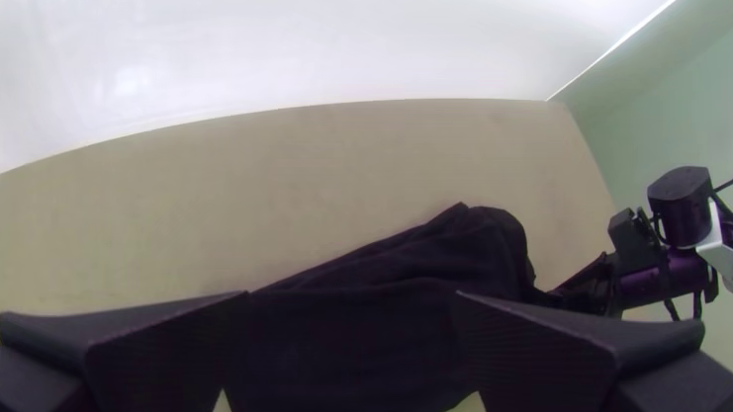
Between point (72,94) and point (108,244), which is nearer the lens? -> Point (108,244) sits closer.
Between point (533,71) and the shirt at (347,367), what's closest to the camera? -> Looks like the shirt at (347,367).
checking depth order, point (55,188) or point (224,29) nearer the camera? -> The closer one is point (55,188).
